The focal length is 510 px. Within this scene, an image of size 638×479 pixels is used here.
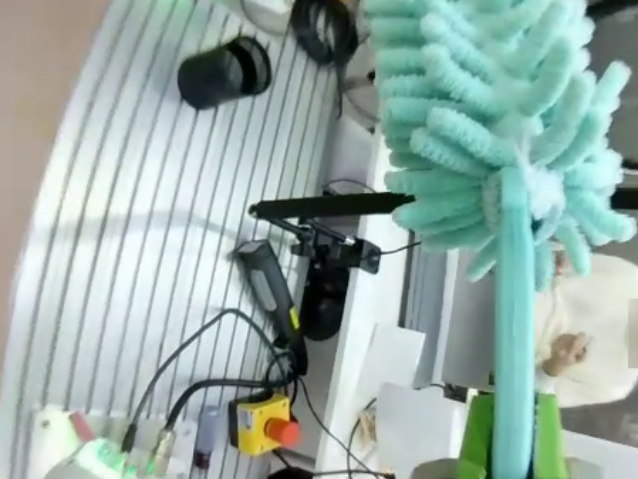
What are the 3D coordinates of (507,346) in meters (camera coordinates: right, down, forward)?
(0.050, 0.027, 0.127)

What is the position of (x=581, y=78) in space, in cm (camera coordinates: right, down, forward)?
(8.6, -5.5, 14.9)

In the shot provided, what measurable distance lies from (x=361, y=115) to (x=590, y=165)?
81.4 centimetres

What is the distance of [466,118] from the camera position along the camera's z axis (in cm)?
14.6

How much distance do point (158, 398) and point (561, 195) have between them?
570 millimetres

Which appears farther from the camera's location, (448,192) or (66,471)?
(66,471)

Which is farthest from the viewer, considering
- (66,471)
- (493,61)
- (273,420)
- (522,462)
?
(273,420)

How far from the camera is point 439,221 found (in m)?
0.167

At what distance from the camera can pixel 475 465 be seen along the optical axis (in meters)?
0.114

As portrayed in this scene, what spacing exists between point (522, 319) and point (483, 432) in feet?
0.105

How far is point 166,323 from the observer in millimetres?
623

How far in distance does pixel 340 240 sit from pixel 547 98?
664 mm

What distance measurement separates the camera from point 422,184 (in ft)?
0.547

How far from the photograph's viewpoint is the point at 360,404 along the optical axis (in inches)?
31.97

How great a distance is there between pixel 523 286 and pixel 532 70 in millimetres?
76

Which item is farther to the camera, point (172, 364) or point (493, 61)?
point (172, 364)

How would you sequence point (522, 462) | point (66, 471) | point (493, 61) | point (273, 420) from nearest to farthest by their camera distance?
point (522, 462)
point (493, 61)
point (66, 471)
point (273, 420)

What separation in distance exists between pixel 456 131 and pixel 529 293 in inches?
2.00

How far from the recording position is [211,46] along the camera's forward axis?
26.99 inches

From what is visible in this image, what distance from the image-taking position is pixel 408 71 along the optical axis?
0.538ft

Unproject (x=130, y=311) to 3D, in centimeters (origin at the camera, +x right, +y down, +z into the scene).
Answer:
(-22.5, 8.3, 57.6)

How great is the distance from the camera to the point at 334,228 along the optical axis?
32.82 inches

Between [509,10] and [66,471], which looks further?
[66,471]
